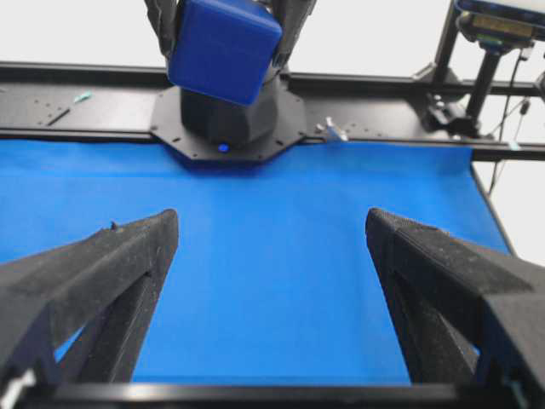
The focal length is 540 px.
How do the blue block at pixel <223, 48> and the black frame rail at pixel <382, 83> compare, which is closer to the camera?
blue block
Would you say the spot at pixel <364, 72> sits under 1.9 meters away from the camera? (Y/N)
Y
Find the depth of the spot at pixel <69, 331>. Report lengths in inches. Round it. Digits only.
4
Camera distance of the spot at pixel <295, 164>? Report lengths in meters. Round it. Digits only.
0.66
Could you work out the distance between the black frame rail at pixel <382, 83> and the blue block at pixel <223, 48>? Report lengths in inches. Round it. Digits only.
20
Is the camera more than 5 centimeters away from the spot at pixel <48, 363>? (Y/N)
Y
